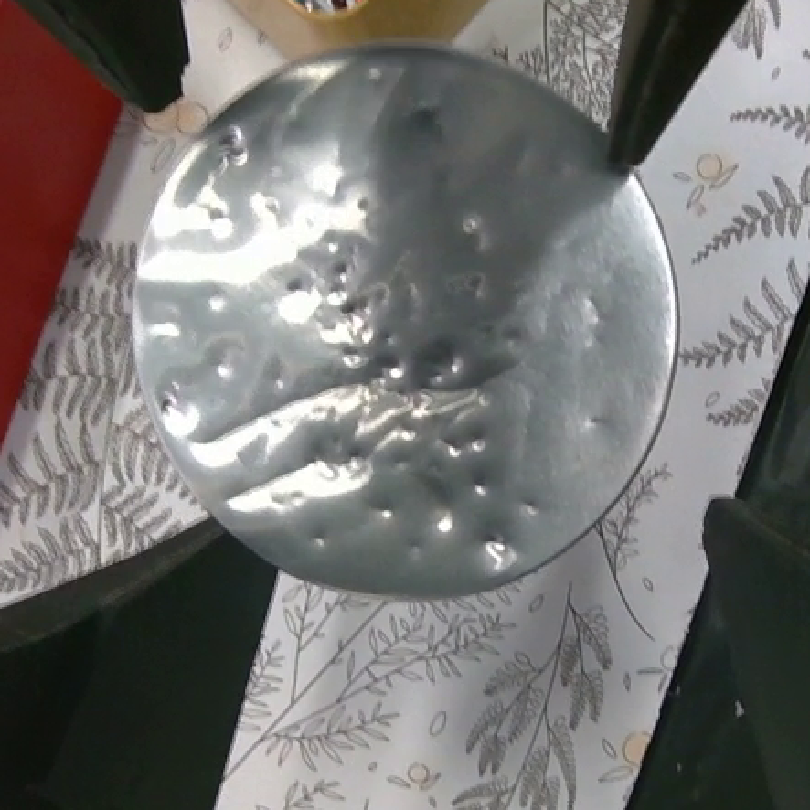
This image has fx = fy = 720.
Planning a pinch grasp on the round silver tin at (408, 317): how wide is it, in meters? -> 0.079 m
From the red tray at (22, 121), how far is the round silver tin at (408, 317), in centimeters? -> Roughly 14.1 cm in a straight line.
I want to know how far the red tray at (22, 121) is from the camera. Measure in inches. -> Roughly 6.9 in from the viewpoint.
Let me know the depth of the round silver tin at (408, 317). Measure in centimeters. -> Maybe 10.3 cm.
